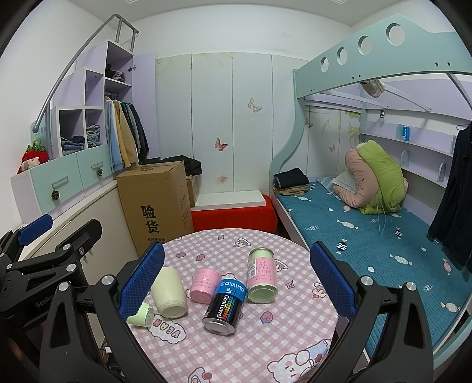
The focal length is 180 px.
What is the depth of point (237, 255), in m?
0.53
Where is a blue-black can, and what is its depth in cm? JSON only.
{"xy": [220, 319], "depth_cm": 26.3}
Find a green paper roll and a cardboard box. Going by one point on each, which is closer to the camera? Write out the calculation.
Green paper roll: at (143, 318), depth ≈ 26.5 cm
Cardboard box: at (192, 181), depth ≈ 156.8 cm
Comparison: 26.5 < 156.8
Closer: green paper roll
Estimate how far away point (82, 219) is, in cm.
71.6
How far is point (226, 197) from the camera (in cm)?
179.2
